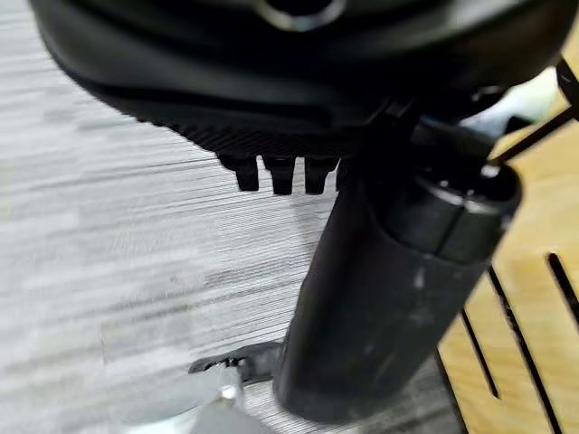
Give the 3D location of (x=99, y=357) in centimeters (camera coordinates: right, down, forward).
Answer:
(-39.3, 24.5, 52.1)

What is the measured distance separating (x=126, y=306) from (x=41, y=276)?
0.594ft

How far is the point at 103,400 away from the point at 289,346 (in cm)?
61.9

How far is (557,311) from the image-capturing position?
30.3 cm

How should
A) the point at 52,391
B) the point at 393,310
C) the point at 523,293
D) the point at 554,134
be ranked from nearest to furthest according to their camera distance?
the point at 393,310 → the point at 554,134 → the point at 523,293 → the point at 52,391

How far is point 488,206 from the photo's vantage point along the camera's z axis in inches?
1.93

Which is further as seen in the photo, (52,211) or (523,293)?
(52,211)

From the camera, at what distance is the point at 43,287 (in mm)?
540

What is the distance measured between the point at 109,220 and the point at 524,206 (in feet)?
2.411

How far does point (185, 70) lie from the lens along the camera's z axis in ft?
0.144

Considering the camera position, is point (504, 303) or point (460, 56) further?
point (504, 303)

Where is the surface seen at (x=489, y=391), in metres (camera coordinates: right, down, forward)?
(0.293, 0.257, 0.432)

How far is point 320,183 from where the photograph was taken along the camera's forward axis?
14.6 centimetres

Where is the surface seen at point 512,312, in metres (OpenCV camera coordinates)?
(0.273, 0.109, 0.360)

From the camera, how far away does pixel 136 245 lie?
58.9 cm

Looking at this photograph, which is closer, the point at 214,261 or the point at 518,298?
the point at 518,298

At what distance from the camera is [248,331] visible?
0.572 m

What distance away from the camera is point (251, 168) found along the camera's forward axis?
0.135 m

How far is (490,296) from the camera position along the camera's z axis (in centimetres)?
38.8

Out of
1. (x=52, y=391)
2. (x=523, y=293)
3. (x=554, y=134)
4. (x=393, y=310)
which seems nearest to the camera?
(x=393, y=310)

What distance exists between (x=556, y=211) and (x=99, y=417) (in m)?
0.764

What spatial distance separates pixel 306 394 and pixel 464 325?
46.7cm

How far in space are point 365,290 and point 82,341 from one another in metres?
0.671
